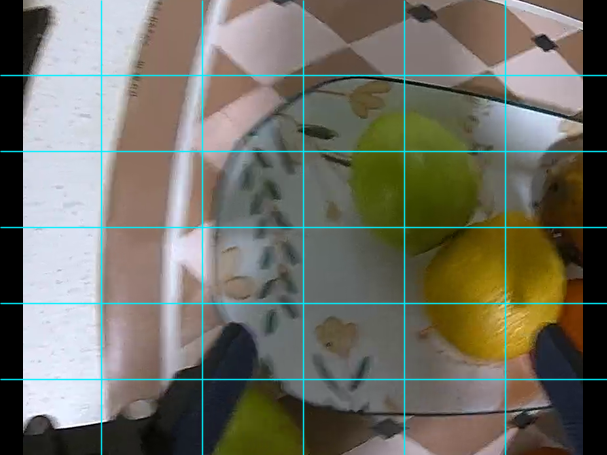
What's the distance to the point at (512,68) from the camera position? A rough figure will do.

20cm

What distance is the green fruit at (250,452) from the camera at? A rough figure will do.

16cm

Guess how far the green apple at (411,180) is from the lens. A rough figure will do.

15cm

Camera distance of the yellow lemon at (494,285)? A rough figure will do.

14cm

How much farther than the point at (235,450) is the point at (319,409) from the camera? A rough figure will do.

5cm

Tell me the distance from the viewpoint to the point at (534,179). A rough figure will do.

19cm

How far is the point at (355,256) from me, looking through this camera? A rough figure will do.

20cm

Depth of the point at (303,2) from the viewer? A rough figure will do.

21cm

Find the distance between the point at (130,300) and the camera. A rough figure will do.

21cm

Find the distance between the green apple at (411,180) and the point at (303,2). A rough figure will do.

13cm

